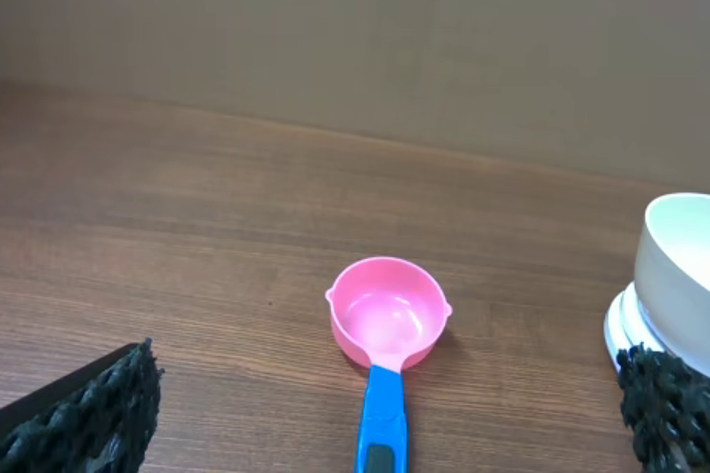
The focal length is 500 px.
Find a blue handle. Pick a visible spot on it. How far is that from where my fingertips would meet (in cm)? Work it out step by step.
Where the fingertips would meet: at (396, 374), depth ≈ 9.5 cm
Blue handle: at (381, 449), depth ≈ 24.6 cm
Ahead = object depth − fingertip depth = 24.6 − 9.5 = 15.1 cm
Right of the fingertips ≈ -0.9 cm
Down from the fingertips ≈ 9.1 cm
Straight-line distance = √(ahead² + right² + down²) = √(15.1² + (-0.9)² + 9.1²) = 17.7 cm
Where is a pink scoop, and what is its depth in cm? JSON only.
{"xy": [391, 310], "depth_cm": 34.4}
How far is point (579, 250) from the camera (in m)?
0.47
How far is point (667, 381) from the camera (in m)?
0.09
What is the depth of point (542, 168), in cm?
62.3
